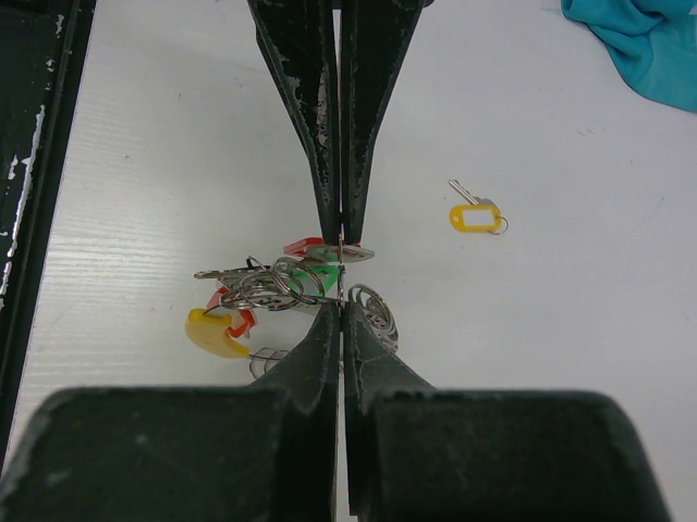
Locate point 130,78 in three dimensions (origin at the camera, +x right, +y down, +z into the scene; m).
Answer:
(-0.145, -0.123, 0.281)

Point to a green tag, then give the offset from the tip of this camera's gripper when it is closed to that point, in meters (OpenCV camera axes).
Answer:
(330, 274), offset (-0.005, -0.012, 0.011)

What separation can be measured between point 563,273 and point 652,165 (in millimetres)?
210

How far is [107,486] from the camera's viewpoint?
0.030 meters

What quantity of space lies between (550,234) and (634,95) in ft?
0.832

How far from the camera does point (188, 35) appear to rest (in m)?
0.305

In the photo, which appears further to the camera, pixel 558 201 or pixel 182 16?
pixel 558 201

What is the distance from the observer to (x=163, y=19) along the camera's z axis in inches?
11.88

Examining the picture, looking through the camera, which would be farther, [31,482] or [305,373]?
[305,373]

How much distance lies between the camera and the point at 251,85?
31.2 cm

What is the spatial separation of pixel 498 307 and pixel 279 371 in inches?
11.15

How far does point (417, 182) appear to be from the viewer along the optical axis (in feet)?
1.122

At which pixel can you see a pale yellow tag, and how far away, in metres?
[476,218], 0.352 metres

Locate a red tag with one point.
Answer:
(298, 244)

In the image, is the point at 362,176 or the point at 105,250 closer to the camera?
the point at 362,176

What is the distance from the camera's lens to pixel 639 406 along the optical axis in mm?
361

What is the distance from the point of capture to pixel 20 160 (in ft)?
0.795

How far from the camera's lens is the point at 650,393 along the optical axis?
37.0 centimetres

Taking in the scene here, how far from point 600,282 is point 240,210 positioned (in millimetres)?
324

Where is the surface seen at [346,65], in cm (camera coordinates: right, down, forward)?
(0.0, -4.6, 9.8)
